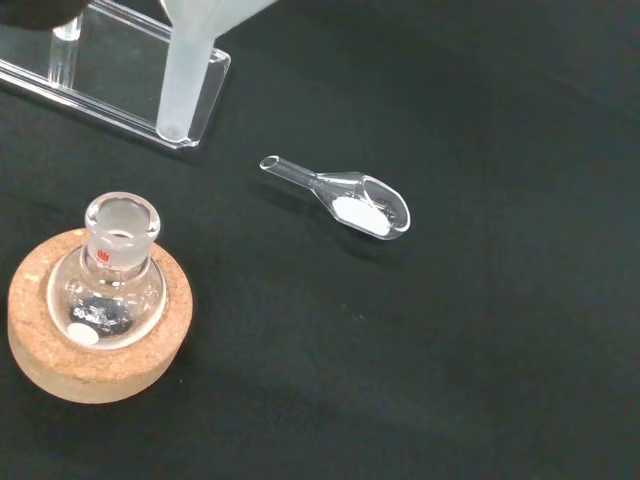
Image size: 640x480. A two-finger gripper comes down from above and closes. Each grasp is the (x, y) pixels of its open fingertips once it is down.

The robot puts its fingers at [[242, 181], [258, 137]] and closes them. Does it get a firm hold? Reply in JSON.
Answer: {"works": false, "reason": "slips"}

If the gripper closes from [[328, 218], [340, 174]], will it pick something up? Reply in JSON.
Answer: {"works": true}

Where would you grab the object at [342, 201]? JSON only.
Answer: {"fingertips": [[327, 229], [350, 169]]}

